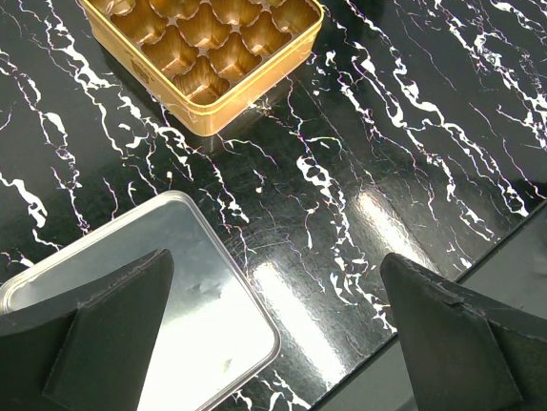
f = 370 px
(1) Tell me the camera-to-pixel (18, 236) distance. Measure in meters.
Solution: 0.33 meters
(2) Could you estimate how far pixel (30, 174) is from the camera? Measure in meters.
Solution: 0.35 meters
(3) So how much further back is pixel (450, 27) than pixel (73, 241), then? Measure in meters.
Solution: 0.15 meters
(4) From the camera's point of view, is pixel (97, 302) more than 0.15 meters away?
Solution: no
